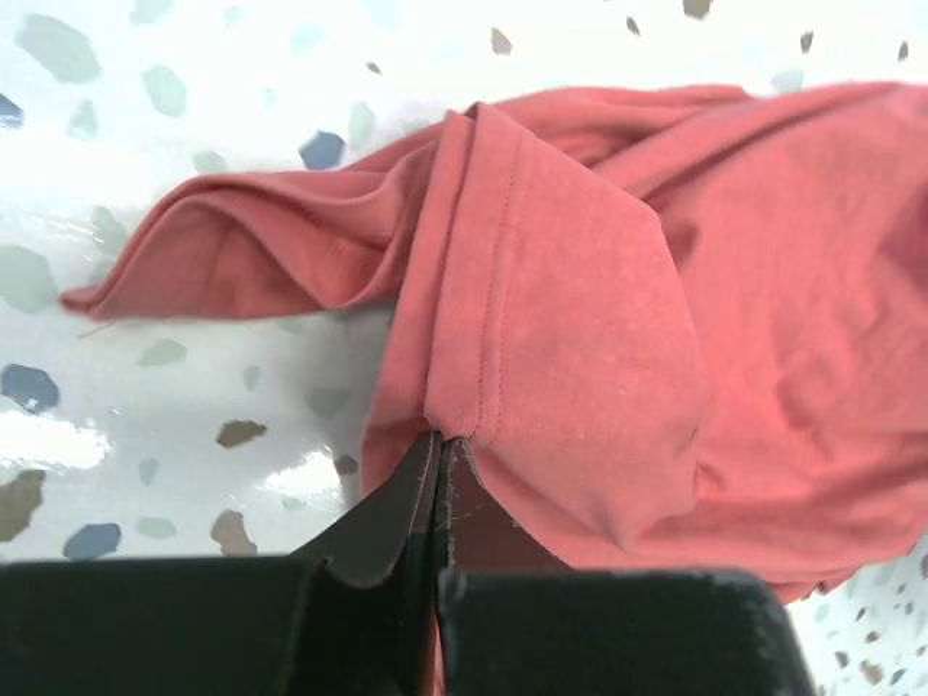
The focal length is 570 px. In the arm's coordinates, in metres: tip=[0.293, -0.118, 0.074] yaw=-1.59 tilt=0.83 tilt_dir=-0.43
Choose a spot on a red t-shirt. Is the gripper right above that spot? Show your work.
Red t-shirt: pixel (580, 321)
Going straight down, the gripper lands at: (377, 403)
Gap right in the image: about 0.048 m
Gap up in the image: about 0.032 m
Image right, in the arm's axes = (cos(yaw), sin(yaw)) = (cos(-1.59), sin(-1.59)) = (-0.019, -1.000)
Image up, in the arm's axes = (-sin(yaw), cos(yaw)) = (1.000, -0.019)
Move = gap right * image right + gap up * image up = 0.048 * (-0.019, -1.000) + 0.032 * (1.000, -0.019) = (0.031, -0.049) m
New position = tip + move = (0.293, -0.118) + (0.031, -0.049) = (0.324, -0.167) m
Distance to move = sqrt(0.031^2 + (-0.049)^2) = 0.058 m
Lined up (within 0.02 m)? 0.058 >= 0.02, so no
